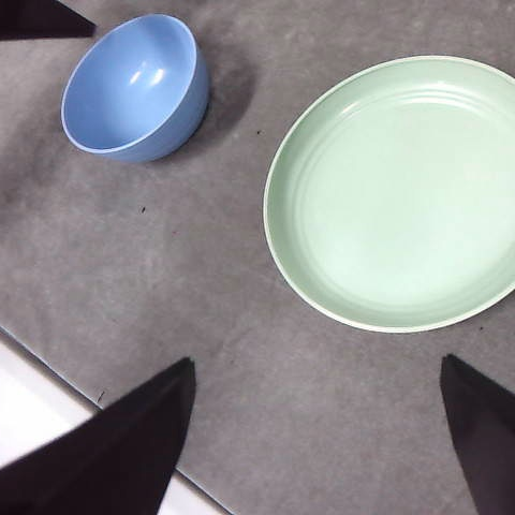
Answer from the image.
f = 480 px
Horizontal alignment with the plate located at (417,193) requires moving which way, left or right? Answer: Right
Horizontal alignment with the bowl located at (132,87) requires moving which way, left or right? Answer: Left
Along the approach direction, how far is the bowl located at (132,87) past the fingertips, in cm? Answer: 38.4 cm
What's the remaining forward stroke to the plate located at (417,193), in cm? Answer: 23.2 cm
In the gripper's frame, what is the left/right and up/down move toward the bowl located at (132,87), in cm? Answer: Left by 17.5 cm and up by 5.5 cm
